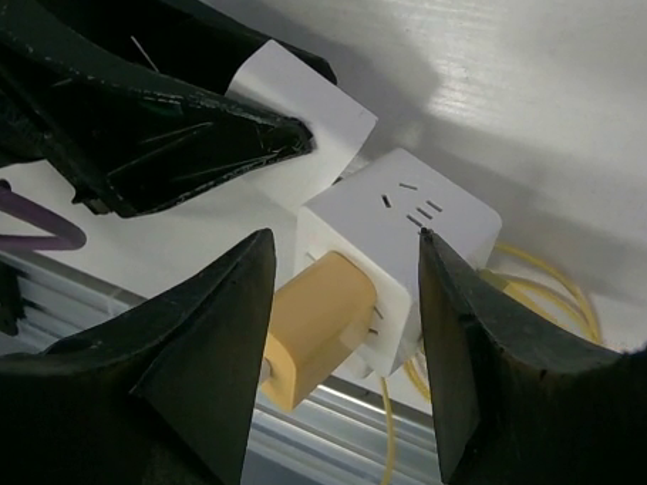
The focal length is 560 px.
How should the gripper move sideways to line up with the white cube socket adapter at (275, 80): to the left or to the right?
Left
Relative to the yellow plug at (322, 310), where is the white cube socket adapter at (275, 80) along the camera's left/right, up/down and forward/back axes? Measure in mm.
20mm left / 82mm up / 27mm forward
